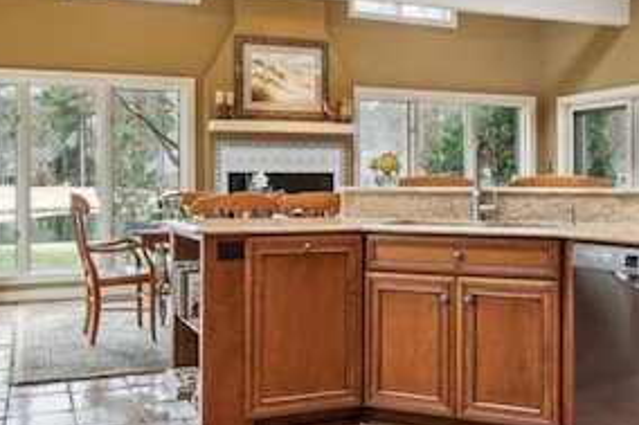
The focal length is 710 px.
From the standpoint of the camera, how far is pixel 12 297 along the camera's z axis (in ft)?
21.3

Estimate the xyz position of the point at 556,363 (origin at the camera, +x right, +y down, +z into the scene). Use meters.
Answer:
(0.93, 0.59, 2.87)

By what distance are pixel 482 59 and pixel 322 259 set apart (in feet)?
20.3

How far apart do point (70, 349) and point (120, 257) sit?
8.88 ft

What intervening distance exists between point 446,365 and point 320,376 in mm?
542

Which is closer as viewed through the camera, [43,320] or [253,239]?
[253,239]

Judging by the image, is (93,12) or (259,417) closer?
(259,417)

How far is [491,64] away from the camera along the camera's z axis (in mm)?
8661

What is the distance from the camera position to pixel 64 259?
6799mm

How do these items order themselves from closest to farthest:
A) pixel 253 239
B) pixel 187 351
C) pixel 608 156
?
pixel 253 239, pixel 187 351, pixel 608 156

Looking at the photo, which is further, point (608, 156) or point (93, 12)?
point (608, 156)

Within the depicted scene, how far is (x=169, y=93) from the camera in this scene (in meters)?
7.15

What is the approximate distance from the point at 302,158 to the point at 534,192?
153 inches

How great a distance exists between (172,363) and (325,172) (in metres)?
3.89

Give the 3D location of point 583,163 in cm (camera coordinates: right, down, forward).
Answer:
(312, -59, 858)

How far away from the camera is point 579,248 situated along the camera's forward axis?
109 inches

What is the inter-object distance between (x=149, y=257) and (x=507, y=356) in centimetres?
261

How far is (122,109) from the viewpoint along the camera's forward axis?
22.9 ft

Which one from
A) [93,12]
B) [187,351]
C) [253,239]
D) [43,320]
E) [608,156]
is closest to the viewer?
[253,239]

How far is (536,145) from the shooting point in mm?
8905

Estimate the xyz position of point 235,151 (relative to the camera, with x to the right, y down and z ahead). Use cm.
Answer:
(-85, -61, 705)

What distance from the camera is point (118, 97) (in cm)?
695

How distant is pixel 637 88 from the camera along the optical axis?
7.60 meters
